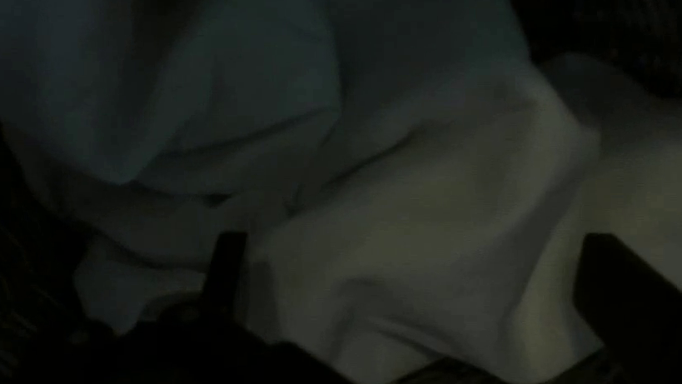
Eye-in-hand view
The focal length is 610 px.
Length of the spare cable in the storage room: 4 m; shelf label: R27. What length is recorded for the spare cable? 4 m
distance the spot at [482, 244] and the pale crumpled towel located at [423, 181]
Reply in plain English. It's about 2.2 cm.
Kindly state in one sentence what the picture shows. The picture shows a pale, rumpled cloth in low light, with the dark fingers of a gripper in front of it.
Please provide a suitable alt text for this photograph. A crumpled pale cloth lies in dim light, with dark gripper fingers in the foreground.
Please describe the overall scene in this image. The scene is very dimly lit and is dominated by a pale, crumpled piece of fabric with many folds. Dark gripper parts appear at the lower left and at the right edge. The surroundings visible at the edges are dark and difficult to make out.
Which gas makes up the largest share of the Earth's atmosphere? Nitrogen makes up the largest share of the Earth's atmosphere.
